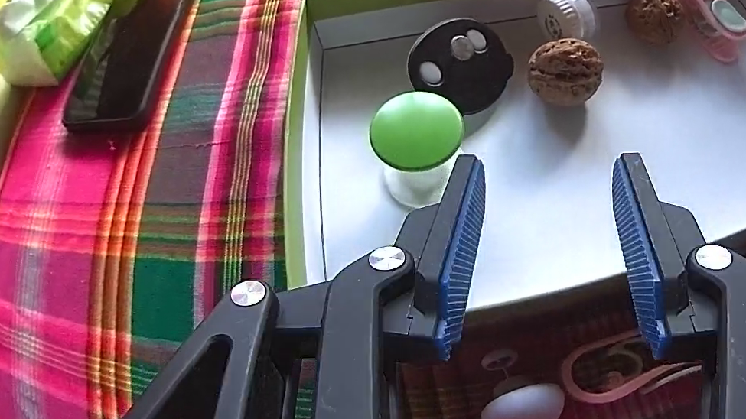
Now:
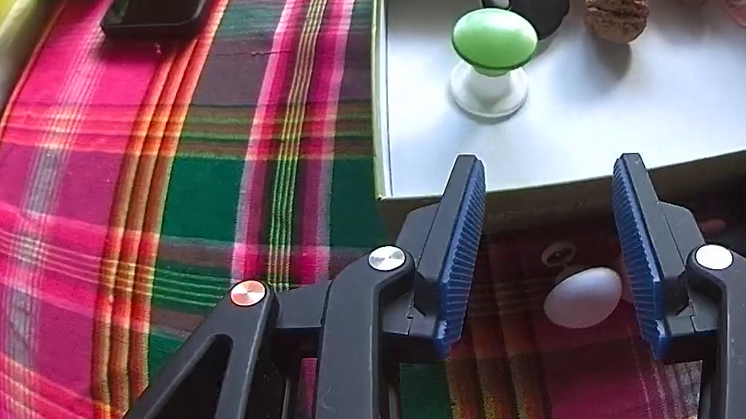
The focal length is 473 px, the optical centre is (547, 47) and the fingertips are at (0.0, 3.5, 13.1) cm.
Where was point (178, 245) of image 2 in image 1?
[147, 345]
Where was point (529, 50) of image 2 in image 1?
[454, 140]
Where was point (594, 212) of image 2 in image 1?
[539, 313]
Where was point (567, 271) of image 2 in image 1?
[505, 384]
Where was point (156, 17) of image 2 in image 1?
[108, 111]
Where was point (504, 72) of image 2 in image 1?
[428, 169]
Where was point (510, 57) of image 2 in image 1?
[431, 154]
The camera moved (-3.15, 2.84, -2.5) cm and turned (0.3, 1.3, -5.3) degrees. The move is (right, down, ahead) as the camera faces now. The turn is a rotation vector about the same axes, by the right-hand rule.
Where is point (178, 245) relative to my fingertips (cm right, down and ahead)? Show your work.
Same point in image 1: (147, 345)
Lens distortion: too large to triangulate
Depth by eye ≈ 12.6 cm
Right of the camera ≈ -14.0 cm
Down from the camera ≈ 7.5 cm
From the fingertips = (right, down, depth) - fingertips = (-14.0, 7.5, 12.6) - (0.0, 3.5, 13.1) = (-14.0, 4.0, -0.5) cm
If I closed now, would that point be between the fingertips? no
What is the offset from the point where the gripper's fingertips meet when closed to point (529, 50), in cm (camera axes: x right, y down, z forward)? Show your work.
Same point in image 1: (454, 140)
Lens distortion: small
Without the rotation = (454, 140) rotated by (-0.3, -1.3, 5.3) degrees = (434, 133)
Disparity in x = 434 - 529 = -95 px
Pixels from centre = 434 - 547 = -113 px
Depth = (focal length × move right - pixels from centre × move ahead) / disparity = (473 × (-3.15) - (-113) × (-2.5)) / (-95) = (-1489.95 - 282.5) / (-95) = -1772.45 / (-95) = 18.7 cm
Right of the camera = (x - centre x) × depth / focal length = (529 - 547) × 18.7 / 473 = -0.7 cm
Down from the camera = (y - centre y) × depth / focal length = (50 - 47) × 18.7 / 473 = 0.1 cm
From the fingertips = (right, down, depth) - fingertips = (-0.7, 0.1, 18.7) - (0.0, 3.5, 13.1) = (-0.7, -3.4, 5.6) cm
If I closed now, would that point be between the fingertips? no
